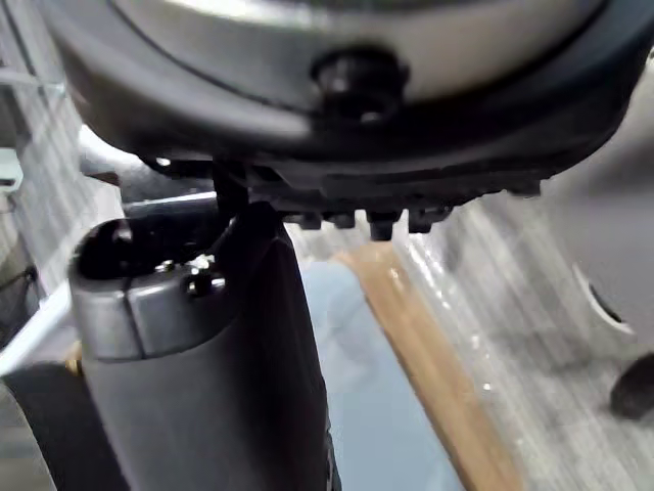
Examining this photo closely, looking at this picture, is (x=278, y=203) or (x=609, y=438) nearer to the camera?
(x=278, y=203)

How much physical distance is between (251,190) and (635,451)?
95.3cm

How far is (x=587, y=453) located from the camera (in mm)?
663

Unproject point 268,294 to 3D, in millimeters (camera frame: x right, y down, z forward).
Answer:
(-13, 9, 62)

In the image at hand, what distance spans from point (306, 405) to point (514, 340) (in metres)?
0.716

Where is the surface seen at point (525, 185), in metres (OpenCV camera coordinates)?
(0.045, -0.015, 0.073)

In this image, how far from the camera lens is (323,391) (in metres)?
0.089

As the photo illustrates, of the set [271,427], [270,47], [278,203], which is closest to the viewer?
[270,47]

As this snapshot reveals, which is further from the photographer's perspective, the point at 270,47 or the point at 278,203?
the point at 278,203

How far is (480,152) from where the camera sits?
0.054 m

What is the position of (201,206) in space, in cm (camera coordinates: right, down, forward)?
(-2.7, -0.9, 6.3)

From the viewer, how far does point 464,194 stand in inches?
3.16

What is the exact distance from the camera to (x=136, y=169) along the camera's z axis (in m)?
0.062

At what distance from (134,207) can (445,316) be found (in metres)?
0.719

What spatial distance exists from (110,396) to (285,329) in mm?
32

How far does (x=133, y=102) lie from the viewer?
49 millimetres

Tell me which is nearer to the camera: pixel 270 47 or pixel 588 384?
pixel 270 47

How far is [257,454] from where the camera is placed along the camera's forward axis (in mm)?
61

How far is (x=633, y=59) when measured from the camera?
45 mm

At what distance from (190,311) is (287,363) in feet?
0.090

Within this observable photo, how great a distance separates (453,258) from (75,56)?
0.674m

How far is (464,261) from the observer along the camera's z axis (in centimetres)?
64.5

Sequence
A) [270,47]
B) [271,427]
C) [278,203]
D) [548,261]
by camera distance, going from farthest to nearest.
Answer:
[548,261] > [278,203] > [271,427] > [270,47]
